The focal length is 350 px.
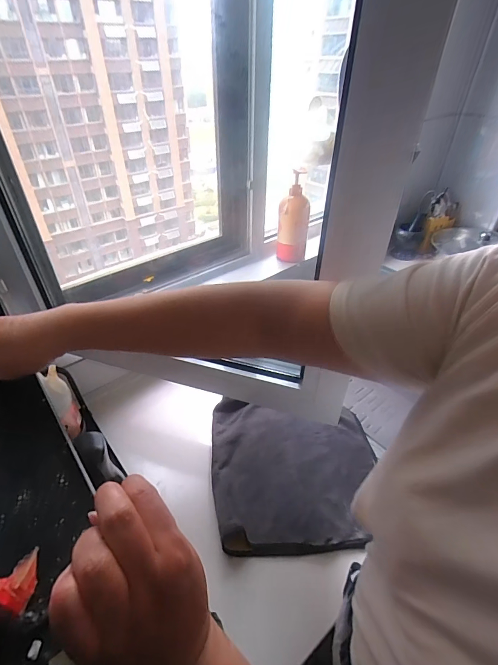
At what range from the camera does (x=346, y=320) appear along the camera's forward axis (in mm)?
293

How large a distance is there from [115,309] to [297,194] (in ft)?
2.402

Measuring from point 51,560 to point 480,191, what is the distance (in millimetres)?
2130

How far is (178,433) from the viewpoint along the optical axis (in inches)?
35.11

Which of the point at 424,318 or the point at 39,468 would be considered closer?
the point at 424,318

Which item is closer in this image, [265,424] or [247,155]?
[265,424]

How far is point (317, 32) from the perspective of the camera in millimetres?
756

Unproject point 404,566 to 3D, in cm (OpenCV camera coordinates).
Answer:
(10.3, 15.6, 23.0)

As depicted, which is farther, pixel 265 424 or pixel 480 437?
pixel 265 424

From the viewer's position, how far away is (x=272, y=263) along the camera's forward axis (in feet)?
3.471

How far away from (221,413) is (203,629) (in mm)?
525

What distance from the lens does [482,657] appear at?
0.595 ft

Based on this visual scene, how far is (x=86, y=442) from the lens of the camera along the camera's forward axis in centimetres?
64.5

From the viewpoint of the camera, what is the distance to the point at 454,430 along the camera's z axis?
23.3cm

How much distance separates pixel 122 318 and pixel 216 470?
0.380 m

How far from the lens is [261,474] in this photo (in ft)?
2.069

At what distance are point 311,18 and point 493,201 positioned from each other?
1.545 metres

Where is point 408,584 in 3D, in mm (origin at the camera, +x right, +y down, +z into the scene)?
(104, 165, 226)

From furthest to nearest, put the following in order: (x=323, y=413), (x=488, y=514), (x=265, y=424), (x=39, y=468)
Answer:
(x=265, y=424) > (x=323, y=413) > (x=39, y=468) > (x=488, y=514)

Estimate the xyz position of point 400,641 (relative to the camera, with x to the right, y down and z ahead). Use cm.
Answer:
(10.1, 20.7, 22.9)

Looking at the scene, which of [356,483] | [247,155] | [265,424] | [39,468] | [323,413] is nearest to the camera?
[39,468]

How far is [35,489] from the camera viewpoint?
11.17 inches
